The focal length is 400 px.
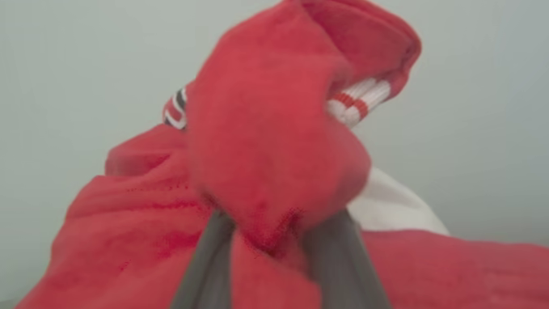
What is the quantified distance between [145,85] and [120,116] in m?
0.06

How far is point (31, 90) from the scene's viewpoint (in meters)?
0.51

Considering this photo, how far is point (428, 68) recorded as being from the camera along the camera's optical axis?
1.742 ft

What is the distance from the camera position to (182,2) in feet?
1.56

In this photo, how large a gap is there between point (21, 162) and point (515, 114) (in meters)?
0.71

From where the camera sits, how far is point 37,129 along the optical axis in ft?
1.75

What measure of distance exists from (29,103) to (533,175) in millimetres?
752

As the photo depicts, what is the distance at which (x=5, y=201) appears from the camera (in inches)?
22.70

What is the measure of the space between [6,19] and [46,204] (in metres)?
0.26

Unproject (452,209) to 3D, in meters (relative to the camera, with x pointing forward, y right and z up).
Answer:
(0.633, 0.288, -0.089)

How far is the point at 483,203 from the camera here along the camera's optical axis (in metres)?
0.63

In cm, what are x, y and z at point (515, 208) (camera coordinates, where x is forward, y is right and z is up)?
(64.3, 40.2, -9.1)

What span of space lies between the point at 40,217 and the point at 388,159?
1.691 ft

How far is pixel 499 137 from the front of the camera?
1.921 feet

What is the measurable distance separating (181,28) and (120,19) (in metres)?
0.07

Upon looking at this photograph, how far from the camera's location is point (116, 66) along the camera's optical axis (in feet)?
1.66

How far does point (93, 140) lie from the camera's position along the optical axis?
545mm

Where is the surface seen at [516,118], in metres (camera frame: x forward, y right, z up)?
(0.574, 0.366, 0.054)
